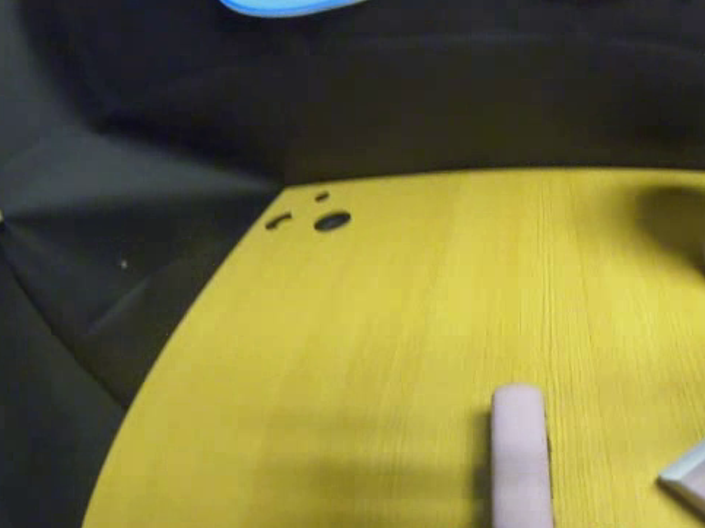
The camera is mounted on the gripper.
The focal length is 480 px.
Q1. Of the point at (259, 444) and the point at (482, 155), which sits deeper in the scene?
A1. The point at (482, 155).

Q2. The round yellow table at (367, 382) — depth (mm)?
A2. 366 millimetres.

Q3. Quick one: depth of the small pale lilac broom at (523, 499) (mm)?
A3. 176 millimetres.

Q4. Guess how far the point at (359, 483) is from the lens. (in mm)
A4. 292 millimetres.

